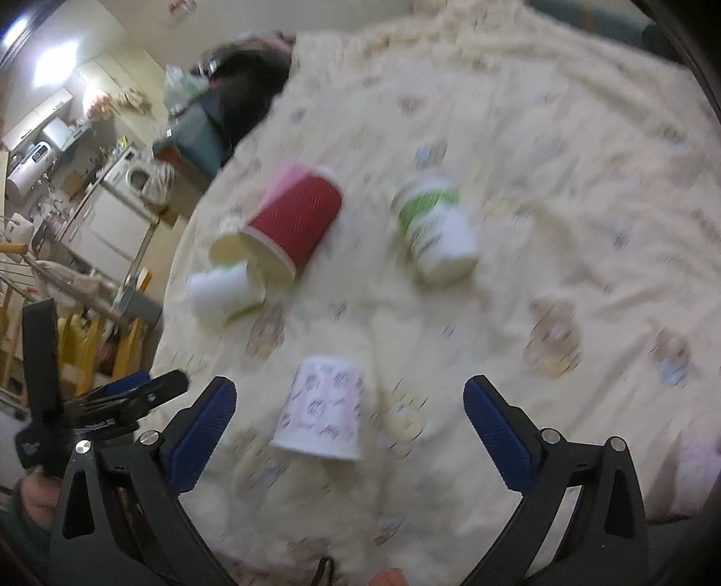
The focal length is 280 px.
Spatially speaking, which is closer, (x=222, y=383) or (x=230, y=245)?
(x=222, y=383)

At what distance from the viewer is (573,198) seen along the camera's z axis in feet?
0.702

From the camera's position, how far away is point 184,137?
47.2 centimetres

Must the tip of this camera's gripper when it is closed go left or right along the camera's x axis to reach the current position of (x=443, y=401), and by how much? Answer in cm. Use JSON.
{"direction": "right", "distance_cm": 7.2}

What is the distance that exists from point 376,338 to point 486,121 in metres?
0.348

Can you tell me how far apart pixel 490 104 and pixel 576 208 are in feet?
0.780

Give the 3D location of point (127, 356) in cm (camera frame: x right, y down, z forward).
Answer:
(-116.2, 29.6, 109.3)

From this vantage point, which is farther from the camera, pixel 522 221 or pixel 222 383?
pixel 522 221

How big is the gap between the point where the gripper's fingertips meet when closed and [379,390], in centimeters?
10.4

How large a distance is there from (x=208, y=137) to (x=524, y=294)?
28.66 inches

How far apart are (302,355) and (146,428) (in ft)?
0.809

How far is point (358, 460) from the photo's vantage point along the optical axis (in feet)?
0.656

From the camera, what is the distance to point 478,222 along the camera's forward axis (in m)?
0.267

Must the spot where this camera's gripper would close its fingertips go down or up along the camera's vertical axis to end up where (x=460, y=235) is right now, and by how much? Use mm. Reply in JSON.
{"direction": "up", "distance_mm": 91}

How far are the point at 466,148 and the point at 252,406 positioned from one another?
0.403 m

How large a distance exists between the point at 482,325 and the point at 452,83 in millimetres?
506

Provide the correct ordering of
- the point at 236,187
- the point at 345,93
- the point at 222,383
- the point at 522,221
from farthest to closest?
the point at 345,93 > the point at 236,187 > the point at 522,221 > the point at 222,383

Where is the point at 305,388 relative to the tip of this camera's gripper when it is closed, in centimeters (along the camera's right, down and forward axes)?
(-3.2, 2.6, 6.0)

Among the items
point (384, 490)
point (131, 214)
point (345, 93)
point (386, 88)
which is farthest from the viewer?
point (131, 214)

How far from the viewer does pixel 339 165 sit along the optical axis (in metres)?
0.404

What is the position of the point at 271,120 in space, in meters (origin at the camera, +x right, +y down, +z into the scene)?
(-0.192, -0.441, 0.559)

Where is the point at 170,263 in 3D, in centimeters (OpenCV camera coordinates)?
(-124.2, -25.0, 163.5)

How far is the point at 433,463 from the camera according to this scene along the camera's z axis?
17.5 centimetres

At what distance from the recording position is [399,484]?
0.577 ft

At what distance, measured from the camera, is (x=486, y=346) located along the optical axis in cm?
20.9

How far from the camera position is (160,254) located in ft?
5.948

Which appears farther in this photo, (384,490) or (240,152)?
(240,152)
